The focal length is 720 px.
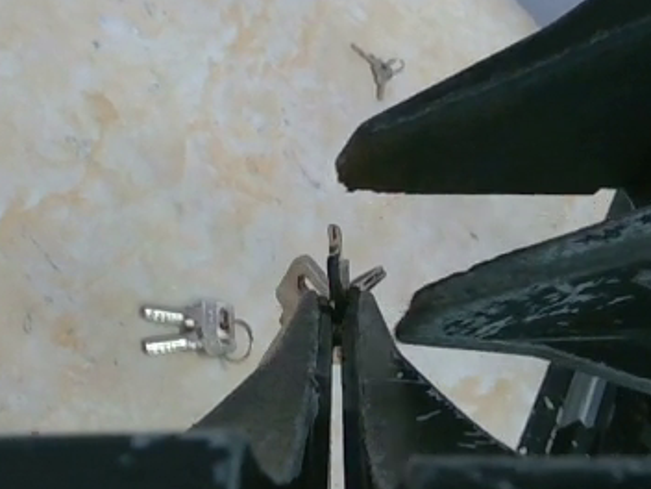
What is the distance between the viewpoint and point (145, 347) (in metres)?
0.30

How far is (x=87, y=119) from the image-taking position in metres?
0.33

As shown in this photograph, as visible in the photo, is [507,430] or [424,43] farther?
[424,43]

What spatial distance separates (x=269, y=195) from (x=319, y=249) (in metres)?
0.04

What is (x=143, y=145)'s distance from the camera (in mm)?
343

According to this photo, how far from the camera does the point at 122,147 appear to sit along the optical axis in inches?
13.24

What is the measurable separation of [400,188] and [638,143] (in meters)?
0.05

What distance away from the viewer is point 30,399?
0.875 feet

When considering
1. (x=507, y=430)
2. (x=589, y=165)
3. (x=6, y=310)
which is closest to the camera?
(x=589, y=165)

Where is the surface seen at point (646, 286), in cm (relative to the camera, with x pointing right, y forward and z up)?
(4.9, 10.9, -0.6)

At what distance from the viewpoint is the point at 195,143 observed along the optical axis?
1.186 feet

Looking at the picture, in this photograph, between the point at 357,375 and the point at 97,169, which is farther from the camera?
the point at 97,169

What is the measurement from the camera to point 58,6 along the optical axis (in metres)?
0.35

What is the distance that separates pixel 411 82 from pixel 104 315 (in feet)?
0.93

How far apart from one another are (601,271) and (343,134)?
1.098 feet

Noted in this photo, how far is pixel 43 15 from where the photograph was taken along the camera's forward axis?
1.124 ft

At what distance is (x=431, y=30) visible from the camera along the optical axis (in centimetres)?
53.8

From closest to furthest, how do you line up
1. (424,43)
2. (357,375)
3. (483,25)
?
(357,375), (424,43), (483,25)

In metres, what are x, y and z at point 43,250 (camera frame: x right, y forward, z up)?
(-0.114, 0.293, -0.002)

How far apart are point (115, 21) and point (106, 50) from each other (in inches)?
0.86

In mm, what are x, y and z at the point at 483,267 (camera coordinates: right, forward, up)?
(23, 106, -3)

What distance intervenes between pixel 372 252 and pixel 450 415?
31.4cm

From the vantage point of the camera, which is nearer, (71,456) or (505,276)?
(71,456)
